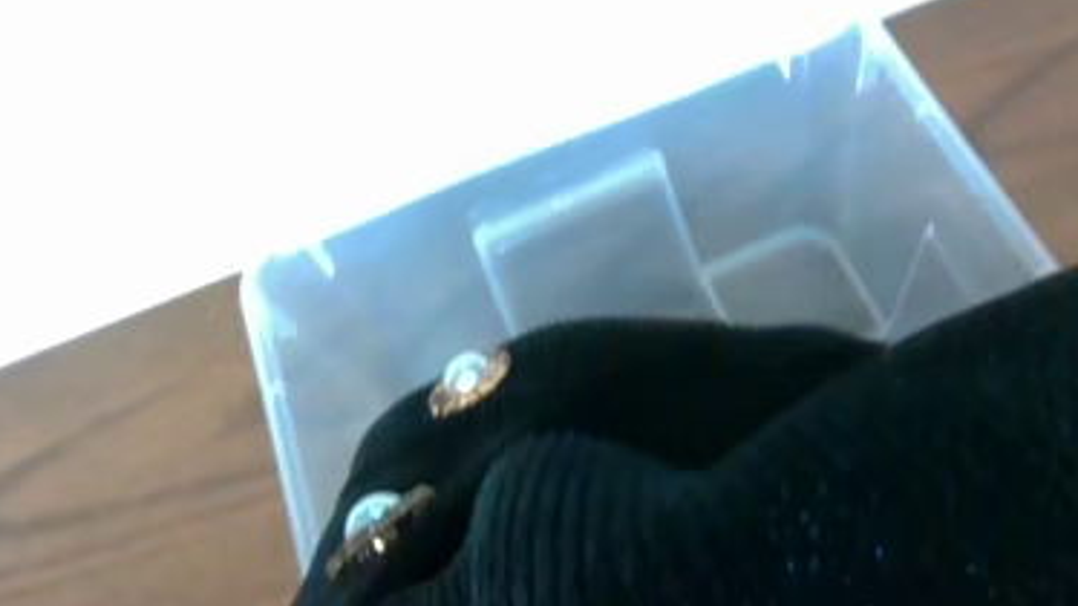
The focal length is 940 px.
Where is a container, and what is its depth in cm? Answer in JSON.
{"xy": [788, 203], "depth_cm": 46.7}
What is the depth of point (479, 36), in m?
0.466
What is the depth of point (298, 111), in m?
0.473
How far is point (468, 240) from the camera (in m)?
0.417
